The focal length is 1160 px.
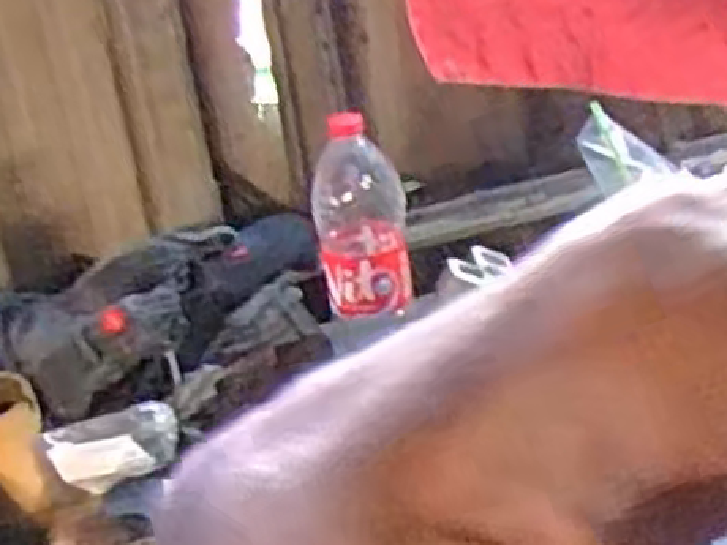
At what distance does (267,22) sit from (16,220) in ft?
1.326

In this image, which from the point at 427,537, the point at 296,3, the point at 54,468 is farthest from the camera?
the point at 296,3

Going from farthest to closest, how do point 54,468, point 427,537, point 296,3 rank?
point 296,3 > point 54,468 > point 427,537

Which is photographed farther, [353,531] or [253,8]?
[253,8]

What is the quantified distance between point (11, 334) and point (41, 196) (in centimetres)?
34.4

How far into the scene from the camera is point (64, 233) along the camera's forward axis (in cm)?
148.3

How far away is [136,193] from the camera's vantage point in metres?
1.495

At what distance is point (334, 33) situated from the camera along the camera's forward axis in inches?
56.56

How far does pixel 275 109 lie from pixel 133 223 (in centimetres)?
23.7

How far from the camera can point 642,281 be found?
0.111 meters

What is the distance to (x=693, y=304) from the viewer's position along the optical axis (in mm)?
108

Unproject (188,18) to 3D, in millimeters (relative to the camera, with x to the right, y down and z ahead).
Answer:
(-215, -314, 1452)

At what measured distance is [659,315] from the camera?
0.361 ft

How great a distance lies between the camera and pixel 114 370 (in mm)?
1128

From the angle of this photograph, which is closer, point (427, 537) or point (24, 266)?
point (427, 537)

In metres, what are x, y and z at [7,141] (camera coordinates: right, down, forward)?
(-0.441, -0.162, 1.457)

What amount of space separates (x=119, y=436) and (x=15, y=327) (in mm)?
186

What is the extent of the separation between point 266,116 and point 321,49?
0.126 meters

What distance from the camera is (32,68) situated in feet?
4.679

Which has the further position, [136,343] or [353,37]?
[353,37]

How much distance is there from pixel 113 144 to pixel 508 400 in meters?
1.404

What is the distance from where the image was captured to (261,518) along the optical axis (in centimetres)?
14.2

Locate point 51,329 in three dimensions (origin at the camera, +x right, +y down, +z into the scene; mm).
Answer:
(-315, 58, 1182)
